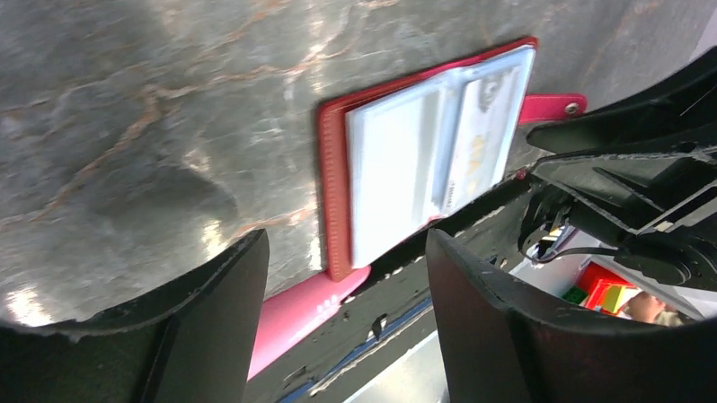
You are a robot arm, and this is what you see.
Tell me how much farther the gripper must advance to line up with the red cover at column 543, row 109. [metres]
0.136 m
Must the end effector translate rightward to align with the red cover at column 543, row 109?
Yes
